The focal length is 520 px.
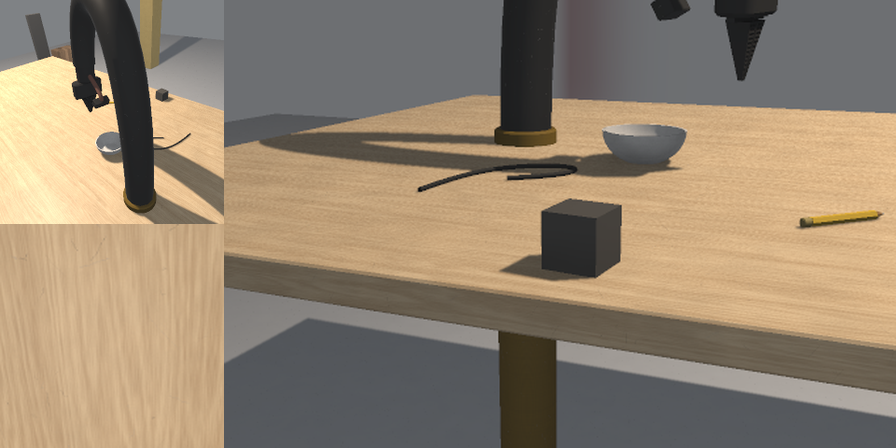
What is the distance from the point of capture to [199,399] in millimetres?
235

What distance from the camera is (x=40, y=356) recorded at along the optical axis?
0.207 meters

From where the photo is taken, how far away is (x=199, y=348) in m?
0.221

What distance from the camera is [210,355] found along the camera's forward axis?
0.736 feet

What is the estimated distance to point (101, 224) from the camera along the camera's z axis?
0.608ft
